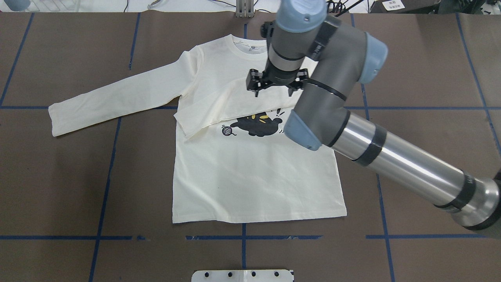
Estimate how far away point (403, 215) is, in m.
0.79
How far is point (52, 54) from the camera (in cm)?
97.2
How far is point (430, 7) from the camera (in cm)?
111.4
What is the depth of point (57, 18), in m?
1.02
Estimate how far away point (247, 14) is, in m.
1.02
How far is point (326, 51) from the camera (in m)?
0.46
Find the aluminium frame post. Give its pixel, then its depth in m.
(244, 8), 0.991 m
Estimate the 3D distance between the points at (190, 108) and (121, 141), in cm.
23.6
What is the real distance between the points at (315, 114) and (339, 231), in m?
0.44
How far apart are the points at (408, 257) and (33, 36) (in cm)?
142.0
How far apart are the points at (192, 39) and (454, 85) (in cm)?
92.6
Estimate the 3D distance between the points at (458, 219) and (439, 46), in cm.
76.4
